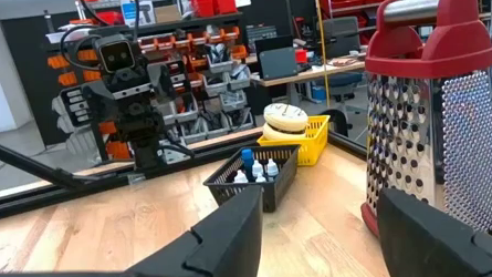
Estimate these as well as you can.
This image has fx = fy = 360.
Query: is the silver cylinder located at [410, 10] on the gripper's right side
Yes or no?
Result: yes
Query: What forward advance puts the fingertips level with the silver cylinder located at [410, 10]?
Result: approximately 10.1 inches
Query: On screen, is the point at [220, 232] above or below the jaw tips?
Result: below
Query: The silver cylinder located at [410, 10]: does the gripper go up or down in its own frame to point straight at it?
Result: up
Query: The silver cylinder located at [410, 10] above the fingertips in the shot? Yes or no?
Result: yes
